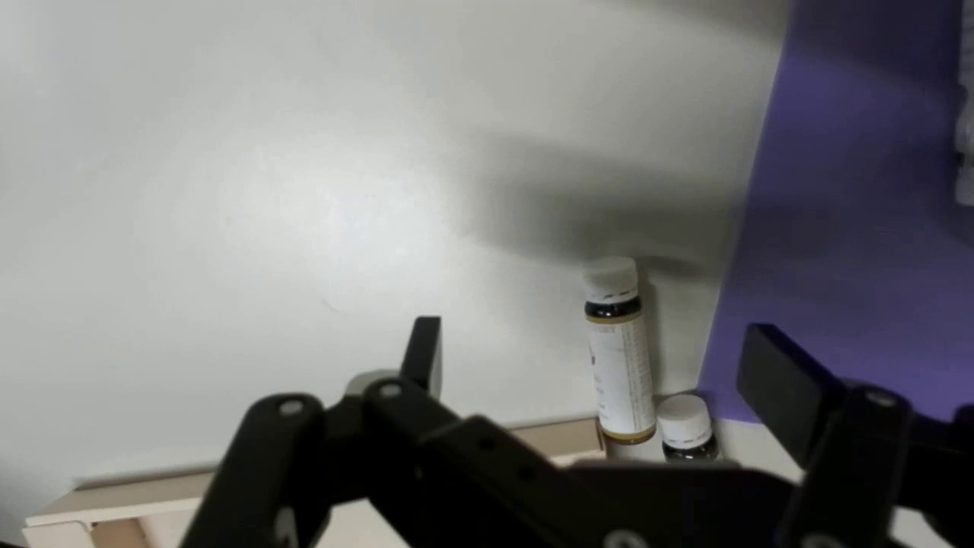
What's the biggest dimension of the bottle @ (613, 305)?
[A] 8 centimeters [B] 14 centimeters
[A] 8 centimeters
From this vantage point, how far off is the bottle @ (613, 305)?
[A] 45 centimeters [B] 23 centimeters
[B] 23 centimeters
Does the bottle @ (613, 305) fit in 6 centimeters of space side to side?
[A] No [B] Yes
[B] Yes
